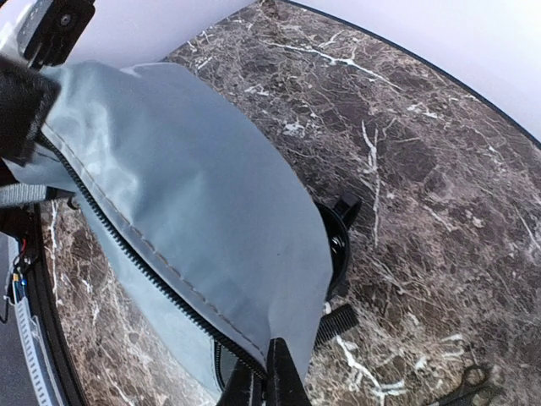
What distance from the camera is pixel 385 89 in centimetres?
37.3

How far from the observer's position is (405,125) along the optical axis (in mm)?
339

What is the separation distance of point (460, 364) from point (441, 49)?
443 millimetres

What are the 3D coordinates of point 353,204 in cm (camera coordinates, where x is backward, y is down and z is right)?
(-24.0, 0.0, 7.8)

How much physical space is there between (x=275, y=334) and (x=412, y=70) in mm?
442

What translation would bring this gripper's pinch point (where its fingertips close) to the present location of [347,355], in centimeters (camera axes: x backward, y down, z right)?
(-15.4, 9.6, 8.2)

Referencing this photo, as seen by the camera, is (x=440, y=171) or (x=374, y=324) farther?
(x=440, y=171)

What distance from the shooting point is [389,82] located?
0.376m

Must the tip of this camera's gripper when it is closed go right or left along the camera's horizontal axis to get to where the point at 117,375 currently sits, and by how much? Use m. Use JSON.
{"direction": "left", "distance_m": 0.185}

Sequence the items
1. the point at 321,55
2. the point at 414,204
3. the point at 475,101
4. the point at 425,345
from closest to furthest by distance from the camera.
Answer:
the point at 425,345 < the point at 414,204 < the point at 475,101 < the point at 321,55

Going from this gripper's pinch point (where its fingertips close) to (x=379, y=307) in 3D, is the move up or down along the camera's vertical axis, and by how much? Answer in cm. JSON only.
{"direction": "down", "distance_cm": 5.1}

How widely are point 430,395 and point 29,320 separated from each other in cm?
59.2

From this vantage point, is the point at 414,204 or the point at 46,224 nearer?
the point at 414,204

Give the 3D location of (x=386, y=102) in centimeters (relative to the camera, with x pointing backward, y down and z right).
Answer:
(-36.2, -14.0, 17.3)

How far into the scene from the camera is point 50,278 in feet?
1.287

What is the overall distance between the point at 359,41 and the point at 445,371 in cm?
49.9

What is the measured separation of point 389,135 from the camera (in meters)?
0.339

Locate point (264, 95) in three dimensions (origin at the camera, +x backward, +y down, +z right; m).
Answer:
(-0.427, -0.167, 0.002)

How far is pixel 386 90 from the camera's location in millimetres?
371

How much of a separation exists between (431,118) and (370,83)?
106 mm

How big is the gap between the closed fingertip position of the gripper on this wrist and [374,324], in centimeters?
20.5

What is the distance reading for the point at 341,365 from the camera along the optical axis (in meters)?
0.244

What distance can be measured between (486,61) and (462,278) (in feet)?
1.025

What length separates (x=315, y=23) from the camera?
48.7 centimetres

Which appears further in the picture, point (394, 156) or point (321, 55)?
point (321, 55)

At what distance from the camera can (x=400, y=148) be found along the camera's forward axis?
327mm

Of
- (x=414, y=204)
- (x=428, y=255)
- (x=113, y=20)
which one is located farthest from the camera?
(x=113, y=20)
